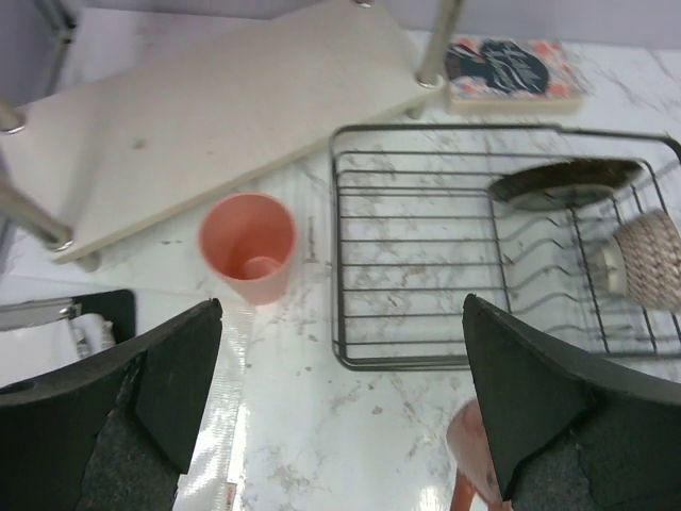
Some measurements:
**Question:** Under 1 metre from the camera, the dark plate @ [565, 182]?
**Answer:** yes

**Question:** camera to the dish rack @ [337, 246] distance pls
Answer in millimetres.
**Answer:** From the viewpoint of this photo, the dish rack @ [337, 246] is 503 millimetres away.

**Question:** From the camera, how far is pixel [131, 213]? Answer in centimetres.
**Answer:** In this image, the depth of pixel [131, 213] is roughly 43.0 centimetres.

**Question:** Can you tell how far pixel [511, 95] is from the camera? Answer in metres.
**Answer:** Pixel [511, 95] is at a depth of 0.582 metres.

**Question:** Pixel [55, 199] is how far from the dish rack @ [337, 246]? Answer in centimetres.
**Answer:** The dish rack @ [337, 246] and pixel [55, 199] sit about 30.4 centimetres from each other.

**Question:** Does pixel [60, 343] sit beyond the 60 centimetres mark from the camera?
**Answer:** no

